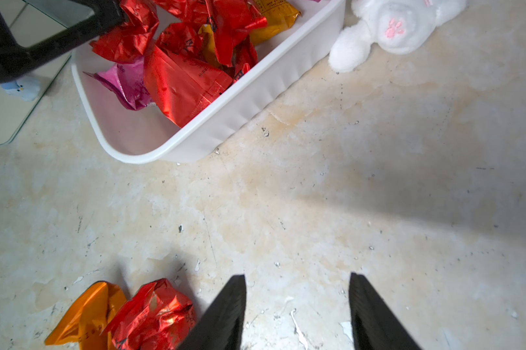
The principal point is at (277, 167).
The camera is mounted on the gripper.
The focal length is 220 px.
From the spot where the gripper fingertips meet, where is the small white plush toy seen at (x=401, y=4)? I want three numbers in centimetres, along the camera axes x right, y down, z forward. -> (8.7, -16.6, 7.5)
